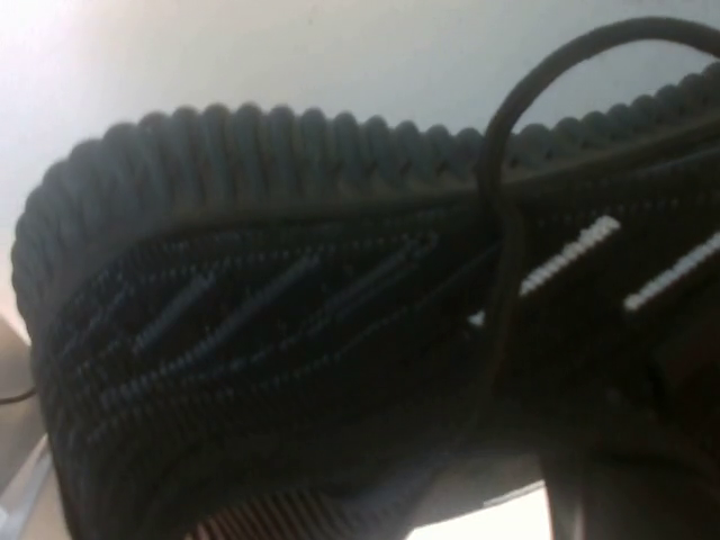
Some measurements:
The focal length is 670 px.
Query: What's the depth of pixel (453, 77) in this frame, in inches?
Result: Close to 7.8 inches.
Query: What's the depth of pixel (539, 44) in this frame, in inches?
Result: Close to 7.6 inches.
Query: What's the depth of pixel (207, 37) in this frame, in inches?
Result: Close to 8.1 inches.
